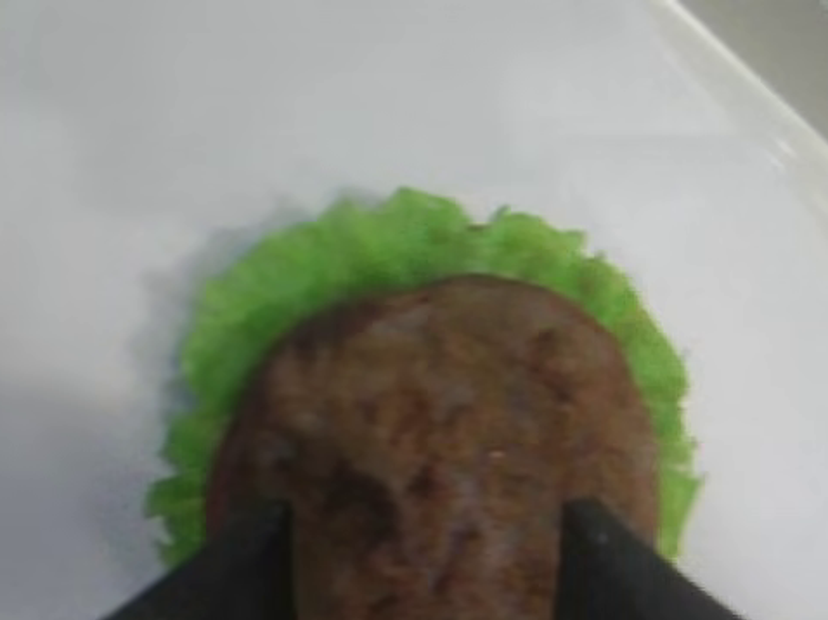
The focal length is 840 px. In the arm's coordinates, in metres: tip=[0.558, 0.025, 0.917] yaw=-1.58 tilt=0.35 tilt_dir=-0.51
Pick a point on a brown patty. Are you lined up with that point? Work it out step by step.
Brown patty: pixel (425, 423)
Spot straight below the gripper: (396, 512)
Offset right in the picture ≈ 0.006 m
Offset up in the picture ≈ 0.016 m
Picture right, in the arm's axes = (cos(yaw), sin(yaw)) = (cos(-1.58), sin(-1.58)) = (-0.009, -1.000)
Picture up, in the arm's axes = (-sin(yaw), cos(yaw)) = (1.000, -0.009)
Move = offset right · picture right + offset up · picture up = 0.006 · (-0.009, -1.000) + 0.016 · (1.000, -0.009) = (0.016, -0.006) m
Goal = tip + move = (0.558, 0.025) + (0.016, -0.006) = (0.574, 0.019) m
Distance to move = √(0.016² + (-0.006)²) = 0.017 m
Lined up (within 0.02 m)? 0.017 < 0.02, so yes
